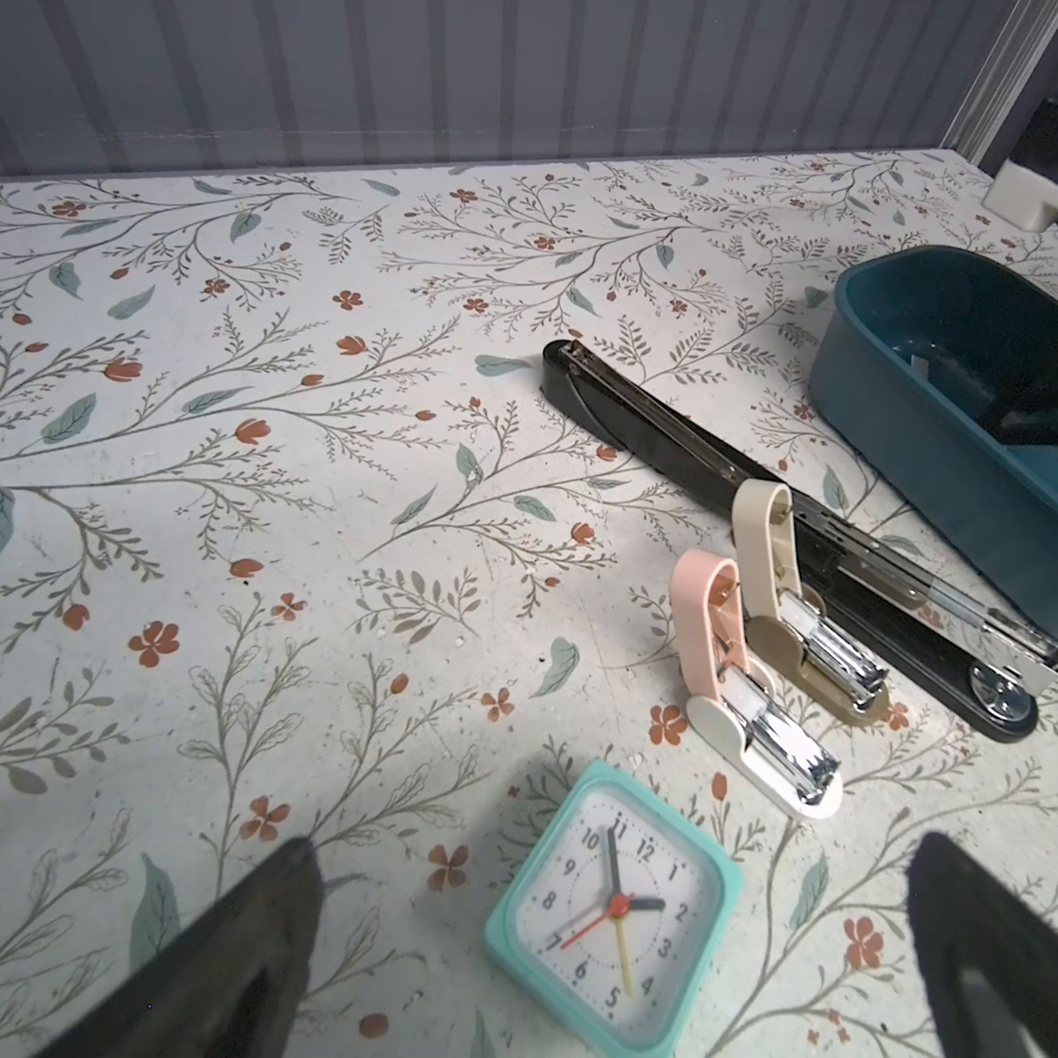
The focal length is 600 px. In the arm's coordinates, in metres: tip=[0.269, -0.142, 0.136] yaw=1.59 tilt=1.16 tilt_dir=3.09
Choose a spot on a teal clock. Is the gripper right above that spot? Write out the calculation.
Teal clock: pixel (613, 915)
Where the gripper would land: (554, 954)
Gap right in the picture ~ 0.017 m
Gap up in the picture ~ 0.009 m
Picture right, in the arm's axes = (cos(yaw), sin(yaw)) = (cos(1.59), sin(1.59)) = (-0.019, 1.000)
Picture up, in the arm's axes = (-sin(yaw), cos(yaw)) = (-1.000, -0.019)
Move = gap right * picture right + gap up * picture up = 0.017 * (-0.019, 1.000) + 0.009 * (-1.000, -0.019) = (-0.009, 0.017) m
Goal = tip + move = (0.269, -0.142) + (-0.009, 0.017) = (0.260, -0.125) m
Distance to move = sqrt((-0.009)**2 + 0.017**2) = 0.019 m
Lined up (within 0.02 m)? 0.019 < 0.02, so yes
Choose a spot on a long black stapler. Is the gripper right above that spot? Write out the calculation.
Long black stapler: pixel (681, 459)
Where the gripper would land: (554, 954)
Gap right in the picture ~ 0.055 m
Gap up in the picture ~ 0.198 m
Picture right, in the arm's axes = (cos(yaw), sin(yaw)) = (cos(1.59), sin(1.59)) = (-0.019, 1.000)
Picture up, in the arm's axes = (-sin(yaw), cos(yaw)) = (-1.000, -0.019)
Move = gap right * picture right + gap up * picture up = 0.055 * (-0.019, 1.000) + 0.198 * (-1.000, -0.019) = (-0.199, 0.051) m
Goal = tip + move = (0.269, -0.142) + (-0.199, 0.051) = (0.070, -0.091) m
Distance to move = sqrt((-0.199)**2 + 0.051**2) = 0.205 m
Lined up (within 0.02 m)? 0.205 >= 0.02, so no
